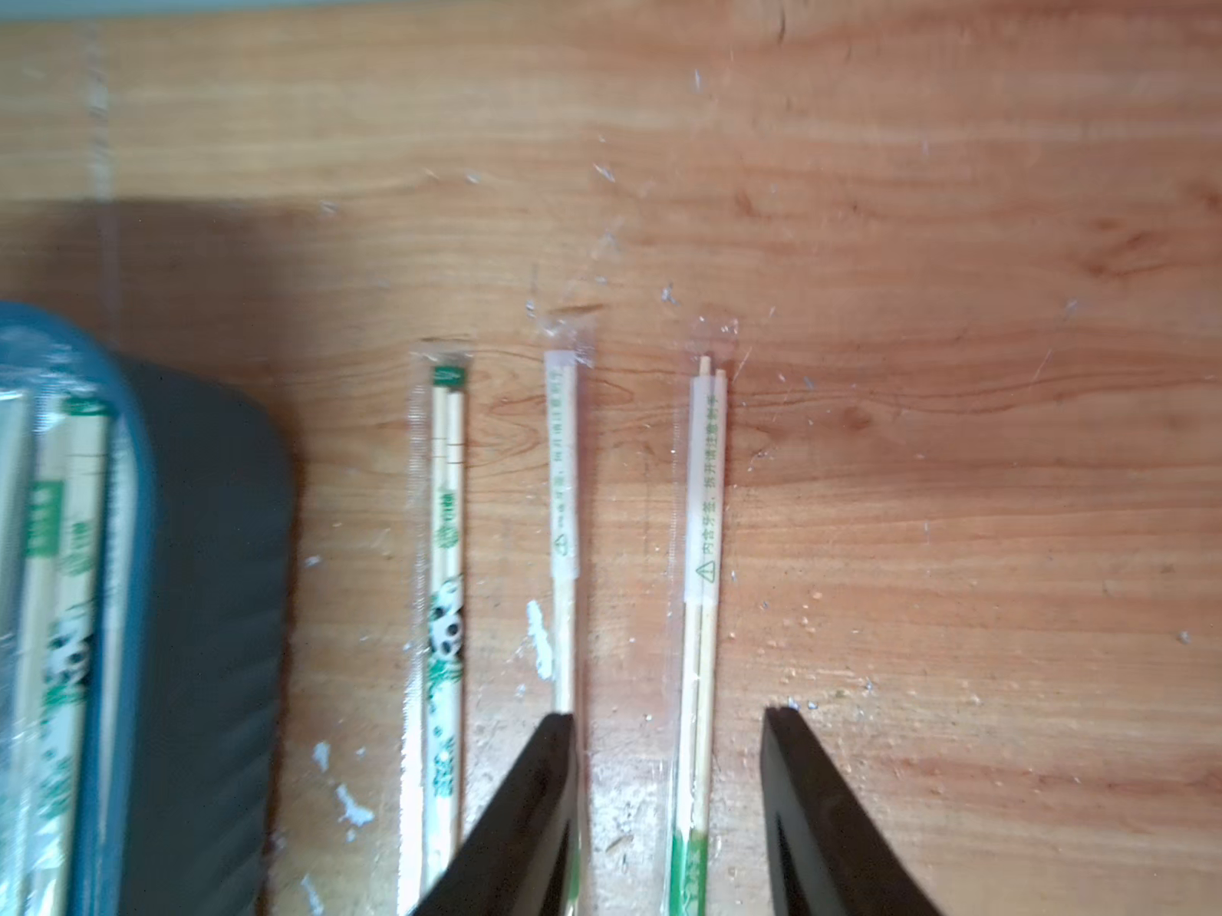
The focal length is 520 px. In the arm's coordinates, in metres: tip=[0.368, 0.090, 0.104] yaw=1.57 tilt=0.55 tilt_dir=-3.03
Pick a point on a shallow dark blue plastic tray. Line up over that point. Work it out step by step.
Shallow dark blue plastic tray: pixel (176, 860)
Where the gripper would land: (690, 619)
Gap right in the picture ≈ -0.142 m
Gap up in the picture ≈ -0.056 m
Picture right, in the arm's axes = (cos(yaw), sin(yaw)) = (cos(1.57), sin(1.57)) = (0.001, 1.000)
Picture up, in the arm's axes = (-sin(yaw), cos(yaw)) = (-1.000, 0.001)
Move = gap right × picture right + gap up × picture up = -0.142 × (0.001, 1.000) + (-0.056) × (-1.000, 0.001) = (0.056, -0.142) m
Target = tip + move = (0.368, 0.090) + (0.056, -0.142) = (0.424, -0.052) m
Length of the move = √(0.056² + (-0.142)²) = 0.153 m
Lined up before moving (within 0.02 m)? 0.153 ≥ 0.02, so no
